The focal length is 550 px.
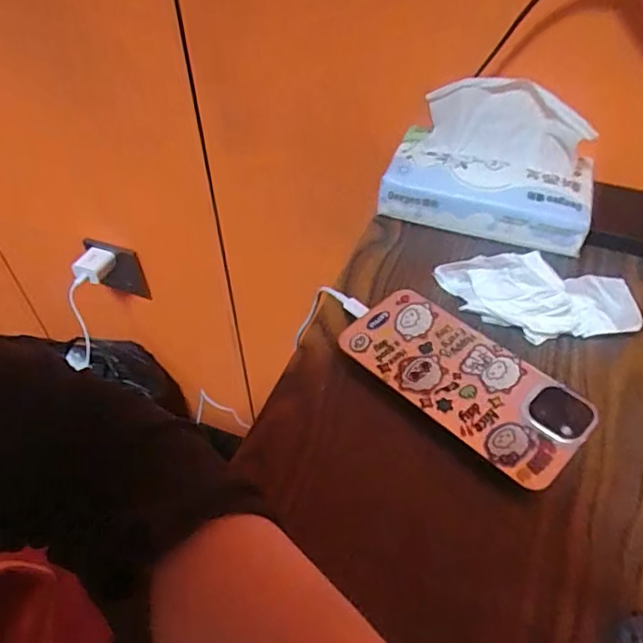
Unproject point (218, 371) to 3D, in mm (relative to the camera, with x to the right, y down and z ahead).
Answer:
(-204, 98, 1084)

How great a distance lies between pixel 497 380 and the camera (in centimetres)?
31.9

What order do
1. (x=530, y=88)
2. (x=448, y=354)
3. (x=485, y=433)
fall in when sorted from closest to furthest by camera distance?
1. (x=485, y=433)
2. (x=448, y=354)
3. (x=530, y=88)

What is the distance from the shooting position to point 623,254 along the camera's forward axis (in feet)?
1.300

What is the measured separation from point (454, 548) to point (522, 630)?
4.3 centimetres

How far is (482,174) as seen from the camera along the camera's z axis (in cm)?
39.2

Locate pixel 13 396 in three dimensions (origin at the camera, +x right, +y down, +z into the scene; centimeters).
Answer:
(-14.2, 3.5, 25.2)

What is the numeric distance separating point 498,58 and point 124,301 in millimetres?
693

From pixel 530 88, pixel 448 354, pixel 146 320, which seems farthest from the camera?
pixel 146 320

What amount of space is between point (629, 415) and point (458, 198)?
18.0 cm

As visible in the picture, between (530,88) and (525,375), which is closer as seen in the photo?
(525,375)

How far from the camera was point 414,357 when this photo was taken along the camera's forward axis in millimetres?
331

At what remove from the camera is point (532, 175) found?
38.8 centimetres

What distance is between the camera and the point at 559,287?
331 millimetres

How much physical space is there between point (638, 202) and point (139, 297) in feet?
2.308

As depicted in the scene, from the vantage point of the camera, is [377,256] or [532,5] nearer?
[532,5]

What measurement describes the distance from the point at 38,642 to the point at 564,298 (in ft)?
1.293

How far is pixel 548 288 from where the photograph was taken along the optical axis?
0.330 meters

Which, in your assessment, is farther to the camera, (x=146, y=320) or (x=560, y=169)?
(x=146, y=320)

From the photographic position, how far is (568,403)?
1.012ft

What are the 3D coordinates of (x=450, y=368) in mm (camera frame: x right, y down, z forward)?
(77, 28, 325)

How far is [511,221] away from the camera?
391 millimetres

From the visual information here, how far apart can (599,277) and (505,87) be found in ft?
0.484
